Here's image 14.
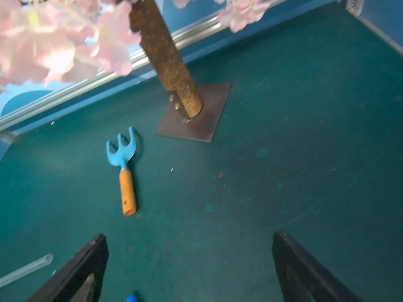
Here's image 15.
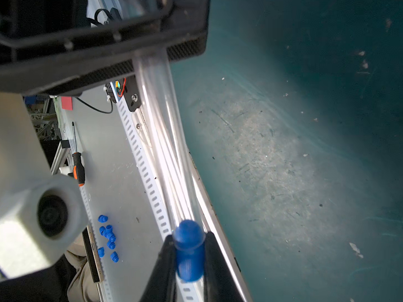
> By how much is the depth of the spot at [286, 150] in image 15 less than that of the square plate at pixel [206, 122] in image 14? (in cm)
19.0
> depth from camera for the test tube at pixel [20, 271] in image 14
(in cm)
35.3
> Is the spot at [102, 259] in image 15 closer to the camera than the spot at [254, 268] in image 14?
No
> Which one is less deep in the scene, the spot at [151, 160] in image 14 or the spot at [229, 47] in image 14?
spot at [151, 160] in image 14
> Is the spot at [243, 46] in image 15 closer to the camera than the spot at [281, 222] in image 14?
Yes
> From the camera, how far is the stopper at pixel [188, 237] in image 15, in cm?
8.1
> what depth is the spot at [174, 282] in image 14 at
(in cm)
26.1
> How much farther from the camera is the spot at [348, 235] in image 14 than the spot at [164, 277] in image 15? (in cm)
16.4
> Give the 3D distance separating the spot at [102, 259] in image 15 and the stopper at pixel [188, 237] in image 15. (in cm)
61.4
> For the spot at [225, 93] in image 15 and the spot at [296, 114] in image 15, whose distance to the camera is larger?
spot at [225, 93] in image 15
